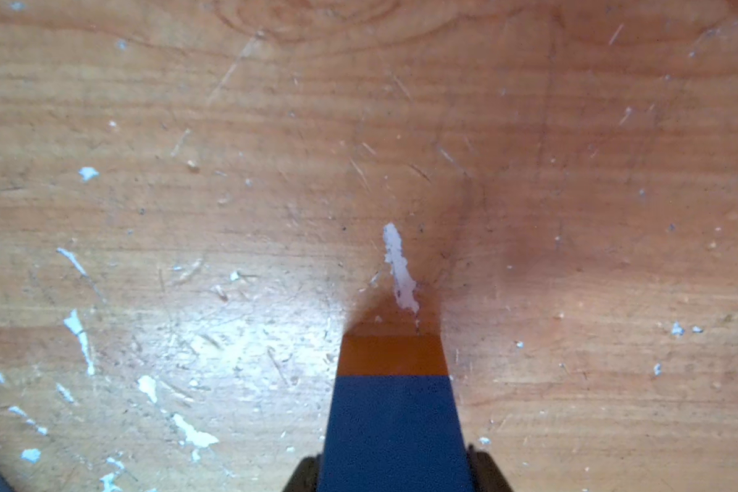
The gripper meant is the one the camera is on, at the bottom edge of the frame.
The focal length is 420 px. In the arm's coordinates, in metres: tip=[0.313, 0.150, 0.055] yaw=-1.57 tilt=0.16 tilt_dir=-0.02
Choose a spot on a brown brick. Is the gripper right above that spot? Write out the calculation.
Brown brick: pixel (390, 355)
Going straight down, the gripper lands at: (398, 477)
Gap right in the image ≈ -0.002 m
Gap up in the image ≈ 0.010 m
Image right, in the arm's axes = (cos(yaw), sin(yaw)) = (cos(-1.57), sin(-1.57)) = (0.001, -1.000)
Image up, in the arm's axes = (-sin(yaw), cos(yaw)) = (1.000, 0.001)
Move = gap right * image right + gap up * image up = -0.002 * (0.001, -1.000) + 0.010 * (1.000, 0.001) = (0.010, 0.002) m
Target = tip + move = (0.313, 0.150) + (0.010, 0.002) = (0.323, 0.152) m
Distance to move = sqrt(0.010^2 + 0.002^2) = 0.010 m
Lined up (within 0.02 m)? 0.010 < 0.02, so yes
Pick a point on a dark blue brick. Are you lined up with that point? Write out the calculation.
Dark blue brick: pixel (393, 431)
Going straight down, the gripper lands at: (398, 477)
Gap right in the image ≈ -0.001 m
Gap up in the image ≈ 0.008 m
Image right, in the arm's axes = (cos(yaw), sin(yaw)) = (cos(-1.57), sin(-1.57)) = (0.001, -1.000)
Image up, in the arm's axes = (-sin(yaw), cos(yaw)) = (1.000, 0.001)
Move = gap right * image right + gap up * image up = -0.001 * (0.001, -1.000) + 0.008 * (1.000, 0.001) = (0.008, 0.001) m
Target = tip + move = (0.313, 0.150) + (0.008, 0.001) = (0.321, 0.151) m
Distance to move = sqrt(0.008^2 + 0.001^2) = 0.008 m
Lined up (within 0.02 m)? 0.008 < 0.02, so yes
